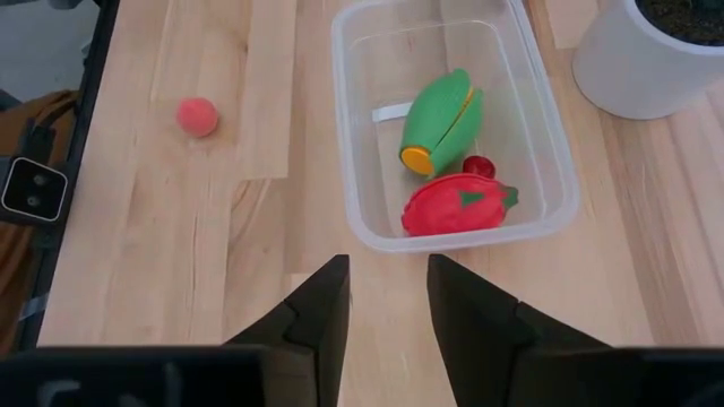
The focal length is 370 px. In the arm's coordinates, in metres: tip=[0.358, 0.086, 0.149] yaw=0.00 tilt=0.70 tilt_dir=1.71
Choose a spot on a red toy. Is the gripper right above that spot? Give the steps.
Red toy: at (197, 117)
Spot straight below the gripper: (402, 307)
Gap right in the picture ~ -0.166 m
Gap up in the picture ~ 0.151 m
Picture right, in the arm's axes = (cos(yaw), sin(yaw)) = (cos(0.00), sin(0.00)) = (1.000, 0.000)
Picture up, in the arm's axes = (-sin(yaw), cos(yaw)) = (0.000, 1.000)
Move = gap right * picture right + gap up * picture up = -0.166 * (1.000, 0.000) + 0.151 * (0.000, 1.000) = (-0.166, 0.151) m
Target = tip + move = (0.358, 0.086) + (-0.166, 0.151) = (0.192, 0.237) m
Distance to move = sqrt((-0.166)**2 + 0.151**2) = 0.224 m
Lined up (within 0.02 m)? 0.224 >= 0.02, so no
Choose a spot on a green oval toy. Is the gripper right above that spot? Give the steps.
Green oval toy: at (444, 122)
Spot straight below the gripper: (402, 307)
Gap right in the picture ~ 0.031 m
Gap up in the picture ~ 0.116 m
Picture right, in the arm's axes = (cos(yaw), sin(yaw)) = (cos(0.00), sin(0.00)) = (1.000, 0.000)
Picture up, in the arm's axes = (-sin(yaw), cos(yaw)) = (0.000, 1.000)
Move = gap right * picture right + gap up * picture up = 0.031 * (1.000, 0.000) + 0.116 * (0.000, 1.000) = (0.031, 0.116) m
Target = tip + move = (0.358, 0.086) + (0.031, 0.116) = (0.389, 0.202) m
Distance to move = sqrt(0.031**2 + 0.116**2) = 0.120 m
Lined up (within 0.02 m)? 0.120 >= 0.02, so no
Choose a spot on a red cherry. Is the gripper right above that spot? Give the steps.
Red cherry: at (479, 165)
Spot straight below the gripper: (402, 307)
Gap right in the picture ~ 0.056 m
Gap up in the picture ~ 0.095 m
Picture right, in the arm's axes = (cos(yaw), sin(yaw)) = (cos(0.00), sin(0.00)) = (1.000, 0.000)
Picture up, in the arm's axes = (-sin(yaw), cos(yaw)) = (0.000, 1.000)
Move = gap right * picture right + gap up * picture up = 0.056 * (1.000, 0.000) + 0.095 * (0.000, 1.000) = (0.056, 0.095) m
Target = tip + move = (0.358, 0.086) + (0.056, 0.095) = (0.414, 0.181) m
Distance to move = sqrt(0.056**2 + 0.095**2) = 0.110 m
Lined up (within 0.02 m)? 0.110 >= 0.02, so no
